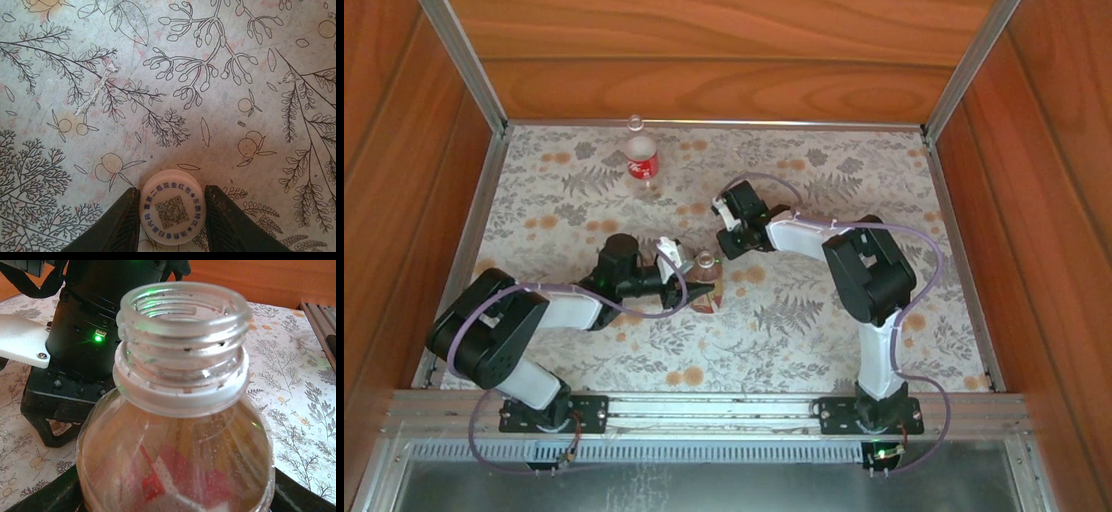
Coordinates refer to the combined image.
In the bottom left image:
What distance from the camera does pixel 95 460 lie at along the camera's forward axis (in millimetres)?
72

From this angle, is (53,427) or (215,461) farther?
(53,427)

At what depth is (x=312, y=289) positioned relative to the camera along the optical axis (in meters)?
0.555

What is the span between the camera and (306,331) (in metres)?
0.451

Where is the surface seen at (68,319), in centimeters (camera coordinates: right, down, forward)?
(-6.5, -4.3, 13.2)

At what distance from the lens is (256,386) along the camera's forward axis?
0.302m

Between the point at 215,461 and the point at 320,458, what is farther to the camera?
the point at 320,458

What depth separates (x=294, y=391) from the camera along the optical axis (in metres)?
0.298

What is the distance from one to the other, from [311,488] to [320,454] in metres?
0.047

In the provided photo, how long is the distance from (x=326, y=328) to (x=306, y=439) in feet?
1.157

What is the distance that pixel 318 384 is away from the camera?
314 mm

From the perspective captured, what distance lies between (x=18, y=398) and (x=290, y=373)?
0.397 m

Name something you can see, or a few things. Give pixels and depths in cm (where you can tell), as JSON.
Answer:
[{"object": "floral tabletop", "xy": [294, 391], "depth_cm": 29.7}, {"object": "uncapped amber bottle", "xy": [176, 459]}]

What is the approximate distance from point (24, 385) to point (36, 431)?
3.46 inches

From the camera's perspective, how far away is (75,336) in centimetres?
13.5

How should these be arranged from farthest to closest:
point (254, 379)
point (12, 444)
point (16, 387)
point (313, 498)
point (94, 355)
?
point (254, 379) → point (16, 387) → point (12, 444) → point (94, 355) → point (313, 498)

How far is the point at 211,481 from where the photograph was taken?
0.066 metres

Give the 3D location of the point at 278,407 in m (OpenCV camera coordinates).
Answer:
(0.148, 0.029, 0.273)
